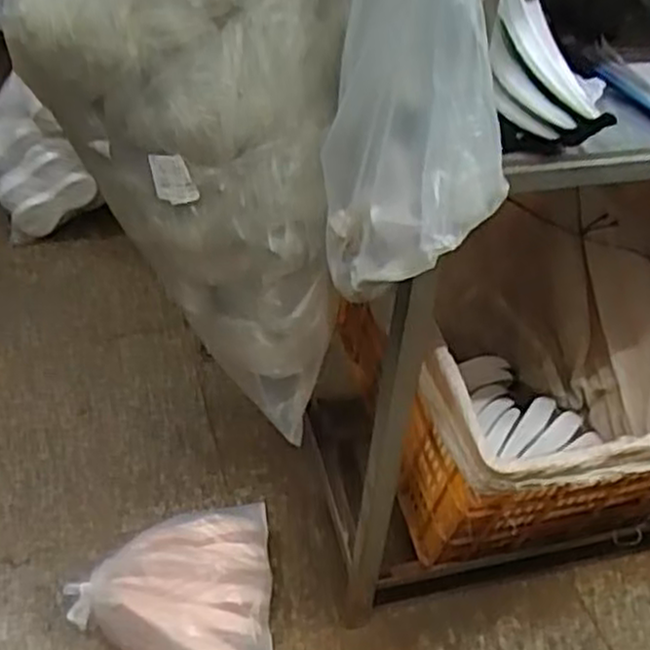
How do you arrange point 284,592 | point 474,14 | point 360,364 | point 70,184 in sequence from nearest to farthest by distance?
point 474,14, point 284,592, point 360,364, point 70,184

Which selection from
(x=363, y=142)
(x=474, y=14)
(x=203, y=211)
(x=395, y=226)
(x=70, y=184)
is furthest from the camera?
(x=70, y=184)

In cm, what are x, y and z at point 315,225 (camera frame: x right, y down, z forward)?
(-1.3, -12.6, 99.8)

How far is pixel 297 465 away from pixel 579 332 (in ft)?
2.279

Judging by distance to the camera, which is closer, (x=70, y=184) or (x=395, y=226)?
(x=395, y=226)

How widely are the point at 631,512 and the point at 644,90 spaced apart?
2.625 feet

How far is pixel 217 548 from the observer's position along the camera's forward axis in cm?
146.8

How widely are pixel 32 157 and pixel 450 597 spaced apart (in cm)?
166.4

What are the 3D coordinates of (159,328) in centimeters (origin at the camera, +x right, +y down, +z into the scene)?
(-44.3, 1.0, 206.8)

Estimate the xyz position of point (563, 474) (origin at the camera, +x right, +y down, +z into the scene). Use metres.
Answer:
(0.351, 0.220, 1.163)

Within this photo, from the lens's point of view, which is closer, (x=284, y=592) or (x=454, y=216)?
(x=454, y=216)

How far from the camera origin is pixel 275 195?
3.228 ft

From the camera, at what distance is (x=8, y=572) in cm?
150.0

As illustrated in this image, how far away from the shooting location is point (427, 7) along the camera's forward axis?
2.456 feet

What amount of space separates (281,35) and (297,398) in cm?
48.4

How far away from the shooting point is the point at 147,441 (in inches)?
69.07

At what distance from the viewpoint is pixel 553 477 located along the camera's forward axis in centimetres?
116.3

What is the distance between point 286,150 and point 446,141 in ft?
0.902

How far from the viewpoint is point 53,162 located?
2.231 m

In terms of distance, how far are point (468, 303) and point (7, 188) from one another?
1.441m

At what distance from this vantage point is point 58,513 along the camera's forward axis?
64.03 inches

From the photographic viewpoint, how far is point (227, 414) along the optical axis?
185.2 centimetres

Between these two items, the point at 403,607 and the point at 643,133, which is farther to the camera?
the point at 403,607
